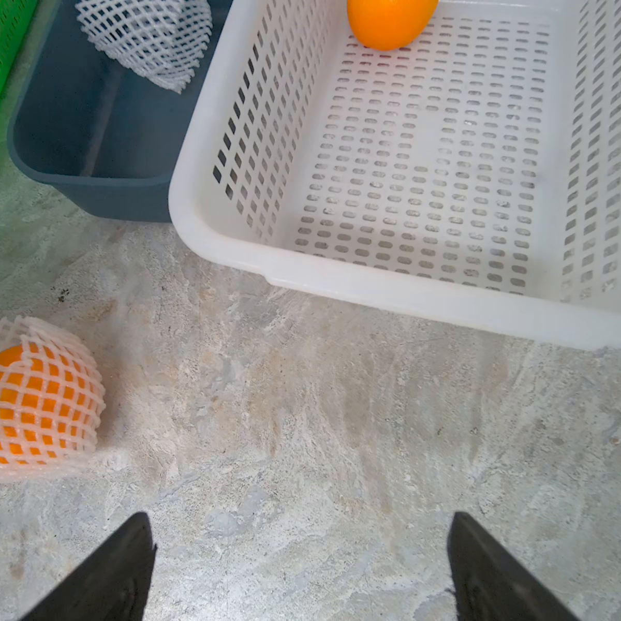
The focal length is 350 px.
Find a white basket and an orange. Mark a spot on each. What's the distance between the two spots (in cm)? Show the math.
White basket: pixel (546, 156), depth ≈ 26.8 cm
Orange: pixel (388, 24), depth ≈ 28.4 cm
Gap across the image ≈ 15.9 cm
Depth gap = 28.4 - 26.8 = 1.6 cm
Distance = √(gap across the image² + depth gap²) = √(15.9² + 1.6²) = 16.0 cm
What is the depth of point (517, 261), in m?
0.253
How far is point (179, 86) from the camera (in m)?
0.321
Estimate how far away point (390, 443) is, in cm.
23.7
